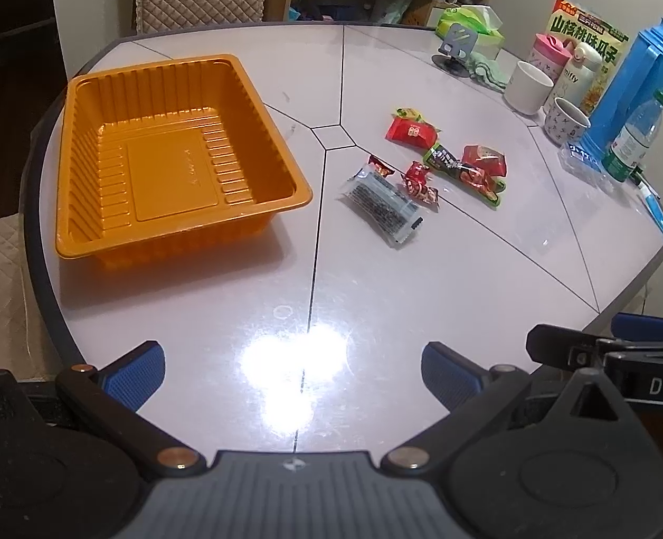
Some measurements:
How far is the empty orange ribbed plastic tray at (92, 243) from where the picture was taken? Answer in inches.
about 10 inches

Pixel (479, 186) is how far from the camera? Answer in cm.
about 48 centimetres

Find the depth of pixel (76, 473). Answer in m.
about 0.05 metres

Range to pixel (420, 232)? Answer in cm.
about 43 centimetres

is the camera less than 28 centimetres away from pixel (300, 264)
no

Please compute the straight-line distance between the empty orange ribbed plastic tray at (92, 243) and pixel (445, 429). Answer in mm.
about 281 millimetres

